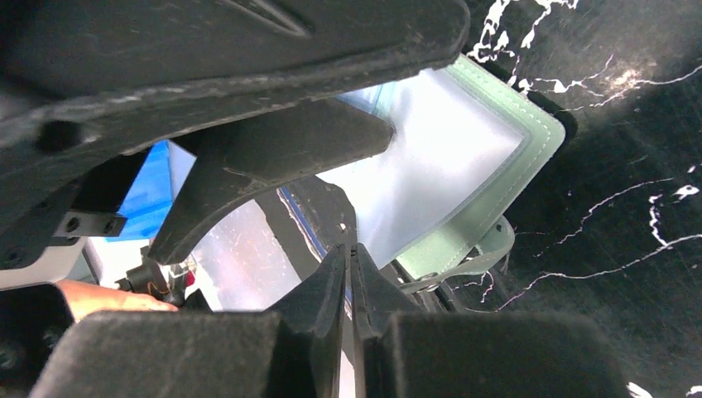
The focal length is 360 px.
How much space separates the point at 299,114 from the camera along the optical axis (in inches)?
6.19

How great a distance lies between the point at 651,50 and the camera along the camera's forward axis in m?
0.093

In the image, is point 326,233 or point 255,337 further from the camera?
point 326,233

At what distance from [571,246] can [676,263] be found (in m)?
0.028

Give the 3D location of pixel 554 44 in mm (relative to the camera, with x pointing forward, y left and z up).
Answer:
(108, -62, 48)

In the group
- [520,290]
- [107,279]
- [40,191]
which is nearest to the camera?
[40,191]

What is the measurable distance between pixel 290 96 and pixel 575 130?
9.2 centimetres

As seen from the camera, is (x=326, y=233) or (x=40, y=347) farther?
(x=326, y=233)

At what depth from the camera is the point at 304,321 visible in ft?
0.234

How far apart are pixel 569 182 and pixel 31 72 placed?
5.57 inches

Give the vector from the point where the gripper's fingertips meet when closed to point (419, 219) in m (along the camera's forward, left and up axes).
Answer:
(0.013, -0.032, 0.012)

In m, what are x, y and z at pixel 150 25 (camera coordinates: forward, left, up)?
(0.067, 0.038, 0.033)

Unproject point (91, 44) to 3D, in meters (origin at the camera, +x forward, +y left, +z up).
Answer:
(0.065, 0.048, 0.029)

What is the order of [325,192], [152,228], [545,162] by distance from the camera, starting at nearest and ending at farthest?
[545,162] < [325,192] < [152,228]

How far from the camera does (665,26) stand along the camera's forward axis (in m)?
0.089

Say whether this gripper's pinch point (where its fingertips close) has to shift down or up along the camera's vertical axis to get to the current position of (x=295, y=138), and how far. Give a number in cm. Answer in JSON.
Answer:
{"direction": "up", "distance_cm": 4.7}

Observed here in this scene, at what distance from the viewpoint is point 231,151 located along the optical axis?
0.151 metres

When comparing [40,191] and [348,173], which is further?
[348,173]

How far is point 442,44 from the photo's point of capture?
7.4 centimetres

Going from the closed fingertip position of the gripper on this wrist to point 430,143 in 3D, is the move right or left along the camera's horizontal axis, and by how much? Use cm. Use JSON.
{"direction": "right", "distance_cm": 3.4}

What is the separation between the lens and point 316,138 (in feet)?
0.519

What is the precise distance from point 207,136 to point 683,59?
0.156m

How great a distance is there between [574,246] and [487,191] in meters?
0.035

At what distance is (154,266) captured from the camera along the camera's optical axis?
0.847 metres

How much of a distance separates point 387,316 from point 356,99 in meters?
0.120

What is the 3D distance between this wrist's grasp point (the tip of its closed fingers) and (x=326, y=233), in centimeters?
10.8

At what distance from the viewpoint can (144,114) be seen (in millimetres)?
63
